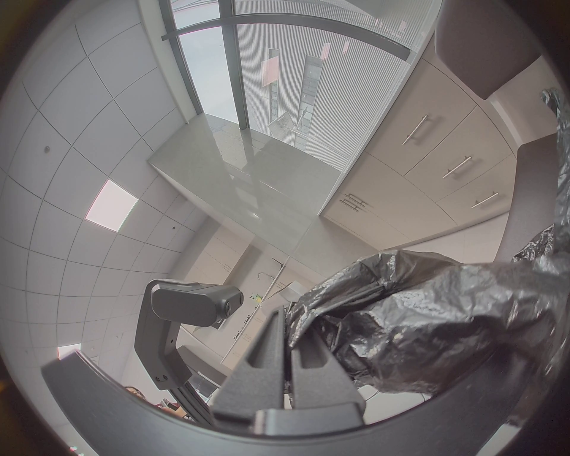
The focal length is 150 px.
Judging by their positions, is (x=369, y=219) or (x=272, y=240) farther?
(x=272, y=240)

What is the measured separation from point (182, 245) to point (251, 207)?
86.96 inches

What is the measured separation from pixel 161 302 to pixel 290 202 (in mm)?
1290

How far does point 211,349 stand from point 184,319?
3.29 metres

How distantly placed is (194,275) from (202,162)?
202.6 cm

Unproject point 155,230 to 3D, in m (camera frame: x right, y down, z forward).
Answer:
(-1.994, 0.036, 1.939)

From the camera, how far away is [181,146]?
58.01 inches

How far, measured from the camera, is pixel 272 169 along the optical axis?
144.8 cm

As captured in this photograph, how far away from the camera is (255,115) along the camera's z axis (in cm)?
141.0

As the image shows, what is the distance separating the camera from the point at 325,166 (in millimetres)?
1510

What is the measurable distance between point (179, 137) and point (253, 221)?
1.52m

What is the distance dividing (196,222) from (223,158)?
1.78m

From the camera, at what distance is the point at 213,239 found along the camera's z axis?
2.70 meters

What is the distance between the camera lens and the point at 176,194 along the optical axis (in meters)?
2.02

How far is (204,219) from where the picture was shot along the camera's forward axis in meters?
2.89

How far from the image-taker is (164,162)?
139.9cm

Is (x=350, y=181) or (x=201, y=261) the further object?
(x=201, y=261)

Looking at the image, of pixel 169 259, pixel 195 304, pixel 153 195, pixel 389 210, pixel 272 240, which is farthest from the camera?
pixel 169 259

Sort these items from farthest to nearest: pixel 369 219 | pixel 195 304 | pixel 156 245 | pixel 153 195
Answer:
pixel 156 245 > pixel 153 195 > pixel 369 219 > pixel 195 304

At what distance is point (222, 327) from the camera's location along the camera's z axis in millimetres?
2408

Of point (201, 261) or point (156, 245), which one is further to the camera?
point (201, 261)

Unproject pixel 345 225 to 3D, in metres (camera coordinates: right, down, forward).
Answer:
(0.520, -0.026, 1.269)

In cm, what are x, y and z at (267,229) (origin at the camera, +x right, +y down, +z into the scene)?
(-14.2, 0.7, 127.7)
